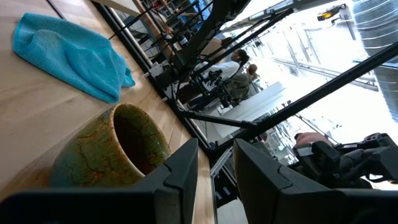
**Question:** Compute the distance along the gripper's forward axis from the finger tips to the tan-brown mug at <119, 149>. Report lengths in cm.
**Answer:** 5.5

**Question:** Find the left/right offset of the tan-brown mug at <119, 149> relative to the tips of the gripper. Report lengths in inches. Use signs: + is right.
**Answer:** -3.2

